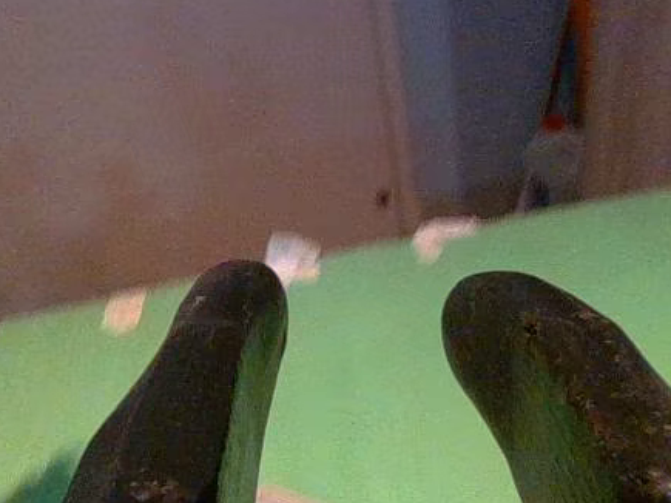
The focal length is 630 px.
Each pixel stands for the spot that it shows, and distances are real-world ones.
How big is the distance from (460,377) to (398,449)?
0.250m

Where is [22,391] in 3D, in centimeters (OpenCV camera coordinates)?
(-22.7, 10.2, 44.3)

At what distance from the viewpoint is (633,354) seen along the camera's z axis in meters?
0.070

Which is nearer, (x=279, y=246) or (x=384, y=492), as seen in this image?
(x=384, y=492)

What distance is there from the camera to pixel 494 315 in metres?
0.087

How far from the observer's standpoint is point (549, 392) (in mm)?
70

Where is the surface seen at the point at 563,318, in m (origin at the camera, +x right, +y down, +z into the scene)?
(0.028, 0.008, 0.077)

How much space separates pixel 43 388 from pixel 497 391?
429 mm

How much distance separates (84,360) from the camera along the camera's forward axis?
45.4cm

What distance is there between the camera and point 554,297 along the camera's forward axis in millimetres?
82

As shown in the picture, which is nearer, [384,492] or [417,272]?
[384,492]

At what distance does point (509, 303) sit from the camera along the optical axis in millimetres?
85

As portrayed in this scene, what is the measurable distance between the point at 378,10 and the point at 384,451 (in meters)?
0.831

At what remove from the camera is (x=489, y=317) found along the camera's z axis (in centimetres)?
8.8

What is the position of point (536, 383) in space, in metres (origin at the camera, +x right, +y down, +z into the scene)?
(0.024, 0.016, 0.074)

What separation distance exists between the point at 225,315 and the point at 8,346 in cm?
48.5

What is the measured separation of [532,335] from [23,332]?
0.512 metres

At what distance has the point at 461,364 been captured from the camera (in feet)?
0.320

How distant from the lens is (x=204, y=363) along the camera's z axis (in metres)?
0.069

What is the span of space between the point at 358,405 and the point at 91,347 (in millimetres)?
223
